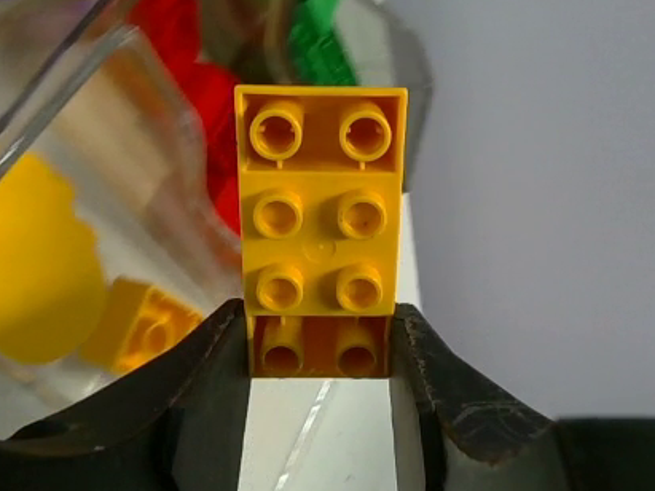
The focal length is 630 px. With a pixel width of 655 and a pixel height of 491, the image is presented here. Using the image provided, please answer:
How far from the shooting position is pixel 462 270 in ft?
1.783

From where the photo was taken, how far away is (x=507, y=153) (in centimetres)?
48.2

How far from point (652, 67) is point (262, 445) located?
0.349 metres

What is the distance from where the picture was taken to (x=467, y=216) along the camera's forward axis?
51.9 cm

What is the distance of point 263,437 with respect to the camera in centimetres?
33.3

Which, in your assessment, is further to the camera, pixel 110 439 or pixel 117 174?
pixel 117 174

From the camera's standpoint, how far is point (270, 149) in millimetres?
122

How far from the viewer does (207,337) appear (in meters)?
0.118

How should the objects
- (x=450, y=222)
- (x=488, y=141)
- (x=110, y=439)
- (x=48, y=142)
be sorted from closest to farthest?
(x=110, y=439) < (x=48, y=142) < (x=488, y=141) < (x=450, y=222)

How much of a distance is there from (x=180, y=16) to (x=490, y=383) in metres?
0.184

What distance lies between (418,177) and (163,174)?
30.4 centimetres

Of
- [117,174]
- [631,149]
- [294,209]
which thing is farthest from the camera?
[631,149]

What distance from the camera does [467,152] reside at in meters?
0.496

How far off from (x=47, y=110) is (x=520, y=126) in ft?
1.300

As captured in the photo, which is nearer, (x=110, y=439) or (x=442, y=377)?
(x=110, y=439)

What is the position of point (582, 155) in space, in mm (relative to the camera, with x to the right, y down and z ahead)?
(189, -67, 457)

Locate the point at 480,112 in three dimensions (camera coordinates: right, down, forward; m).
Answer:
(0.118, -0.102, 0.478)

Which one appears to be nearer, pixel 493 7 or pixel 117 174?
pixel 117 174

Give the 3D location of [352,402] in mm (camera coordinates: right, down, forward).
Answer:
(17, 105, 421)

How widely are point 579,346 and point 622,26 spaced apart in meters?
0.261

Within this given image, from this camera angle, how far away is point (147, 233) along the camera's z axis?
250 millimetres

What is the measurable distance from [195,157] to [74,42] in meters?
0.055

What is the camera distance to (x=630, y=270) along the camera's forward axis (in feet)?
1.569
